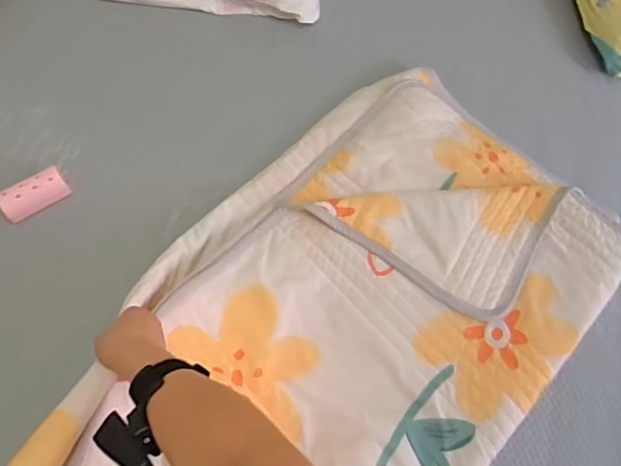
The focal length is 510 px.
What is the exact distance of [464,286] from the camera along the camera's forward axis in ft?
2.86

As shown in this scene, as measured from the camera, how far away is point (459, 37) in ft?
3.60

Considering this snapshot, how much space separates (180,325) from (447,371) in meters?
0.42

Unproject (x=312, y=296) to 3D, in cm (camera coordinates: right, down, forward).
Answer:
(0.3, 9.7, 84.3)

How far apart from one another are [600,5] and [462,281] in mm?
687

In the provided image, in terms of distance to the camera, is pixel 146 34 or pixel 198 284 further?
pixel 146 34

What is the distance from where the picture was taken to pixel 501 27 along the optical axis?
1.05 m

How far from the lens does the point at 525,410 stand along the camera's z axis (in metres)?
0.83

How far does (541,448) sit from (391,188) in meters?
0.47

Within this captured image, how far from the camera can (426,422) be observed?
0.80 meters

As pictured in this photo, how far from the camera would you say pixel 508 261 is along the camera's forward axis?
0.89 metres

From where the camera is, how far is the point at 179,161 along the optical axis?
3.174 ft

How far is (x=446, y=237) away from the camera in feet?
2.90

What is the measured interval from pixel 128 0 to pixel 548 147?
3.082 feet

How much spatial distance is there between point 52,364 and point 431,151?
0.74 meters

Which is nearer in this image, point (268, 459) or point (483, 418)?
point (268, 459)

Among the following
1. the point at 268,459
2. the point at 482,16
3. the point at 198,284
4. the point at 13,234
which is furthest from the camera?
the point at 482,16

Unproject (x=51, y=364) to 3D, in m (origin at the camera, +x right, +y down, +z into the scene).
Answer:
(-0.416, 0.205, 0.854)

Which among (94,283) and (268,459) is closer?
(268,459)

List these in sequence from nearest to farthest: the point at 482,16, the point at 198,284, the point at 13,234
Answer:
1. the point at 198,284
2. the point at 13,234
3. the point at 482,16

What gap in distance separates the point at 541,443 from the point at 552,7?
2.954 feet

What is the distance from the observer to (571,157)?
1045mm

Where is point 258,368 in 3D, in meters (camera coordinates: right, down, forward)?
(-0.077, 0.193, 0.780)
